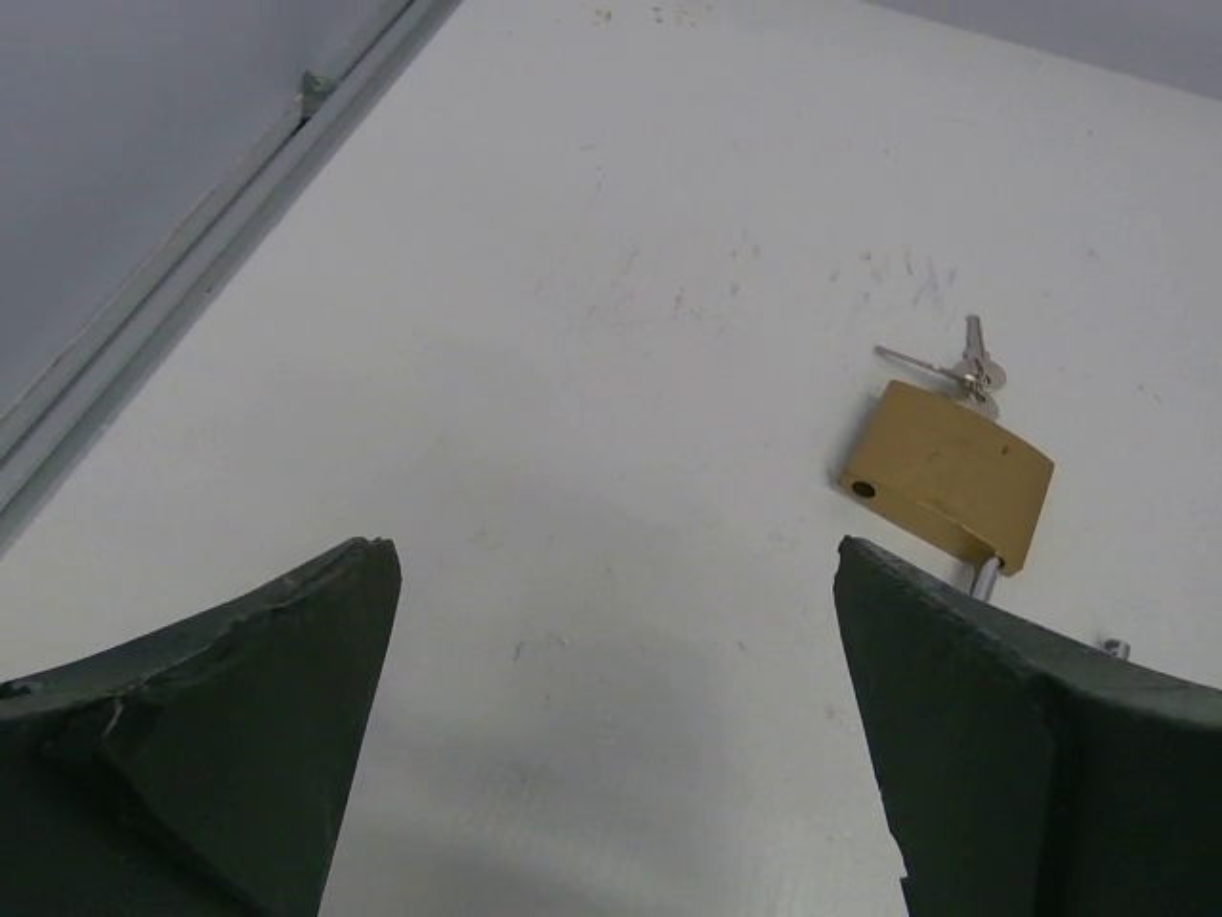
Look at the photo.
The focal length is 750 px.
Q: Say the brass padlock is blown rightward. Does it drift toward the edge or the middle of the image?
A: the edge
Q: If I flick the brass padlock sideways toward whichever left-or-right border of the image is closest, does it go right or left?
A: right
